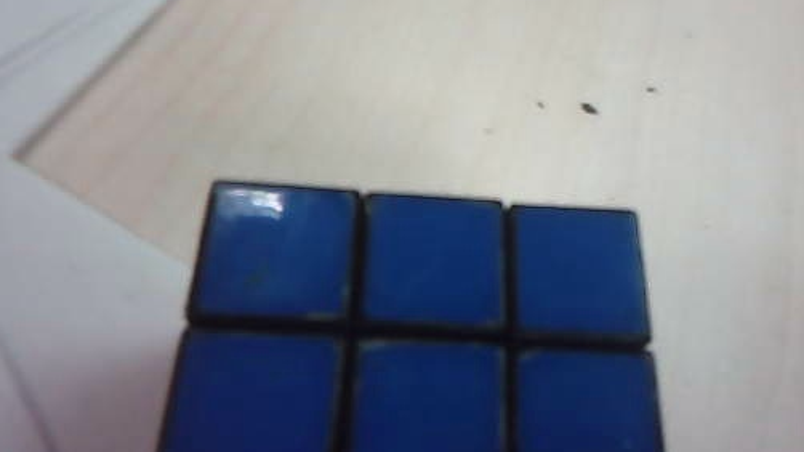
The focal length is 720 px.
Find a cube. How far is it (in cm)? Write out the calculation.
Position in the image: (430, 396)
Edges: (354, 419), (501, 422)
Size in pixels = √((501 − 354)² + (422 − 419)²) = 147 px
Real size ≈ 1.6 cm
Distance from the camera = focal length × real size / size in pixels = 720 × 1.6 / 147 = 7.8 cm
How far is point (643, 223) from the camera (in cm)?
18.7
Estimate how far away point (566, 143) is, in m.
0.188
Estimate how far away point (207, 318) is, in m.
0.082
